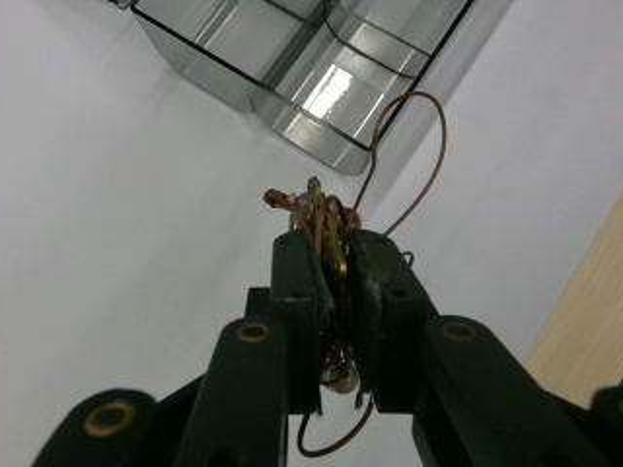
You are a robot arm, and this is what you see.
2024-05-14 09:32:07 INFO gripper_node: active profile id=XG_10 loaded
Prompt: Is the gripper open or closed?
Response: The gripper is closed around a tangled bundle.

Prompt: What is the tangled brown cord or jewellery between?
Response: The two black gripper fingers

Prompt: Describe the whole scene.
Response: A black two-fingered gripper holds a tangled bundle with brown cord and some shiny, metallic-looking pieces over a white surface. A clear, divided plastic tray sits at the top of the view. A strip of light wood shows at the right edge.

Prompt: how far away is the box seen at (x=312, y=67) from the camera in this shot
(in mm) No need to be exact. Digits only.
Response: 221

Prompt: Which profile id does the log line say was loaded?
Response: XG_10

